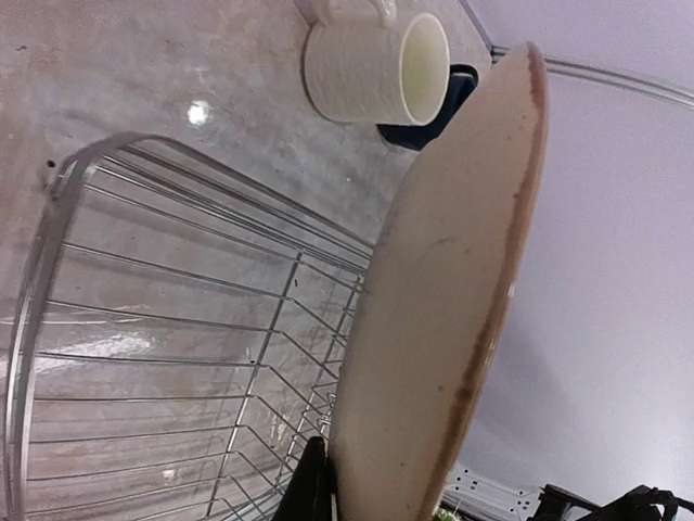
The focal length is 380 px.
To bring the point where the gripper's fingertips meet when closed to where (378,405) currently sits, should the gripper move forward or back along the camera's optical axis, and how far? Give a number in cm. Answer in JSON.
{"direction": "back", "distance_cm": 2.8}

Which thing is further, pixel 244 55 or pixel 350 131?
pixel 350 131

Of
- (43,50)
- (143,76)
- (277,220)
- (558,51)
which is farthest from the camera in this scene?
(558,51)

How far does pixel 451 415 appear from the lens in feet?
0.16

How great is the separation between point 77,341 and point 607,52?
2.660ft

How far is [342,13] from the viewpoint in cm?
24.2

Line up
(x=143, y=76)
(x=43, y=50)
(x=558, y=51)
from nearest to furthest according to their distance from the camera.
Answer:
(x=43, y=50) → (x=143, y=76) → (x=558, y=51)

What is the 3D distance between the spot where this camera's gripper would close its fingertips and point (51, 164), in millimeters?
192

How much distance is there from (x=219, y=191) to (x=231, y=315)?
10.2 cm

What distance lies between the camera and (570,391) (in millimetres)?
655

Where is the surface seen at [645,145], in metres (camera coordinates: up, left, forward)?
(0.220, -0.567, 0.553)

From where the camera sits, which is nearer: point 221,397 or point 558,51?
point 221,397

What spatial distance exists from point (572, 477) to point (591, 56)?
0.86 meters

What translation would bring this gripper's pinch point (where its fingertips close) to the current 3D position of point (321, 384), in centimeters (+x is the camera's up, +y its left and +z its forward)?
(-10.2, 3.4, 36.4)

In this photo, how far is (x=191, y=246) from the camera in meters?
0.25

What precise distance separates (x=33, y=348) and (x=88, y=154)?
11.5 cm

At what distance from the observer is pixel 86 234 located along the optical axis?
18.0 centimetres

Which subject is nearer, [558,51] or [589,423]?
[558,51]

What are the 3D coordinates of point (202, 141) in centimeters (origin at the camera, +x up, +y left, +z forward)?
(7.7, 9.4, 22.7)

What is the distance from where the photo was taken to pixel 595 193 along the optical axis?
618 millimetres

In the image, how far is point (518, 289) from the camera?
2.336 ft

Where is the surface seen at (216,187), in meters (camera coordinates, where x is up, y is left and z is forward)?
(0.051, 0.090, 0.248)

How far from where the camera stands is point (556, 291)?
67.0 cm

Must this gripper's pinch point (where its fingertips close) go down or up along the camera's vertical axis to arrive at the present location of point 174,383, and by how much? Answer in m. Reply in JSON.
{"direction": "down", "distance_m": 0.043}

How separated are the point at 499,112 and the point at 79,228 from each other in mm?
209

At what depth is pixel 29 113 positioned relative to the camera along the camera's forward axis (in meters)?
0.13

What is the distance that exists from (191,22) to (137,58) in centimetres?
4.2
